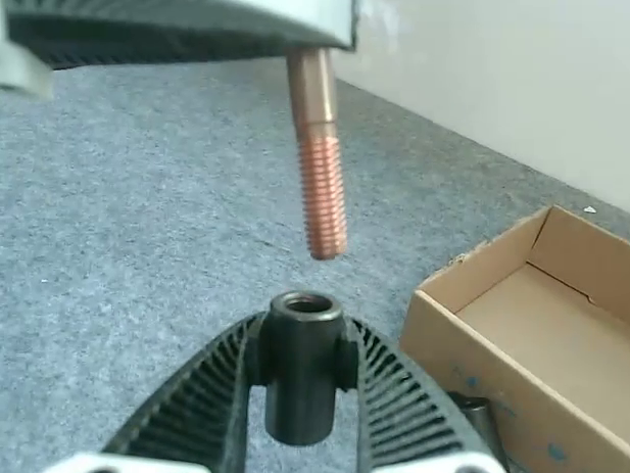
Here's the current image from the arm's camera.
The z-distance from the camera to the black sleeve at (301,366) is 4.5 inches.
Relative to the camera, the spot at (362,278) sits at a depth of 12.7 inches.
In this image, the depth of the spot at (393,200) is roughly 16.1 inches.
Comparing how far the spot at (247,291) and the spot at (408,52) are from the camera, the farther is the spot at (408,52).
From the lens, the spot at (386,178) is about 17.3 inches away.
